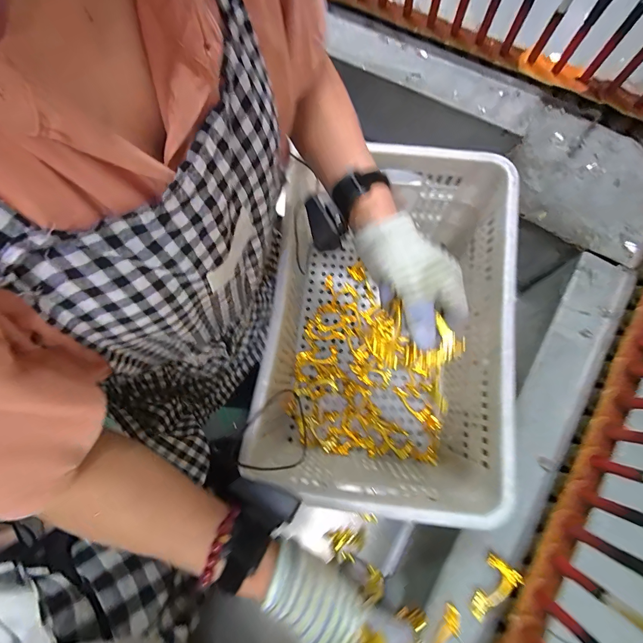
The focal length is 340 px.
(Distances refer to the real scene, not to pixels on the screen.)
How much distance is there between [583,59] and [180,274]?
33.90 inches

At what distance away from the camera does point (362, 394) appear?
0.711 meters

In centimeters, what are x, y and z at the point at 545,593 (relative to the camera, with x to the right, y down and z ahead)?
(31.1, 37.7, 47.6)

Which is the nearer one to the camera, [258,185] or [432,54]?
[258,185]

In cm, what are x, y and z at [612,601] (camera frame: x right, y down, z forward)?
(33.9, 32.6, 39.9)

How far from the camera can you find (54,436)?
0.701 feet

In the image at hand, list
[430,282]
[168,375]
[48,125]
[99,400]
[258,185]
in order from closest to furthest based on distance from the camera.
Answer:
[48,125]
[99,400]
[258,185]
[430,282]
[168,375]

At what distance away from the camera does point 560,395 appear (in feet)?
1.801

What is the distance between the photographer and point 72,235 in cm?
16.6

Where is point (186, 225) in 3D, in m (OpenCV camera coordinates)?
(-0.085, -0.060, 0.215)

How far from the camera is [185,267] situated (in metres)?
0.233

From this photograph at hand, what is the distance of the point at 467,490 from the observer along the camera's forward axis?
0.507 m

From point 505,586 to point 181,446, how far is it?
1.643ft

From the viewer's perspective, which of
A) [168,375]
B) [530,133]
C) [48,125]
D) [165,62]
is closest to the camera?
[48,125]

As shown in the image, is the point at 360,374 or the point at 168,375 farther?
the point at 360,374

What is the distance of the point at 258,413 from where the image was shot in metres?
0.461

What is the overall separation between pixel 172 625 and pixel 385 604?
0.404 metres

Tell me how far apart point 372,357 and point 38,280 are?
0.611 meters

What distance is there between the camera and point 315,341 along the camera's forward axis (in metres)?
0.745

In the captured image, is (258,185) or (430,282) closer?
(258,185)

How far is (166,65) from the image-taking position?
18.3 centimetres

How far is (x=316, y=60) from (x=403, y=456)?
645 mm

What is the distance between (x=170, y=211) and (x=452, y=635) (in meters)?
0.646
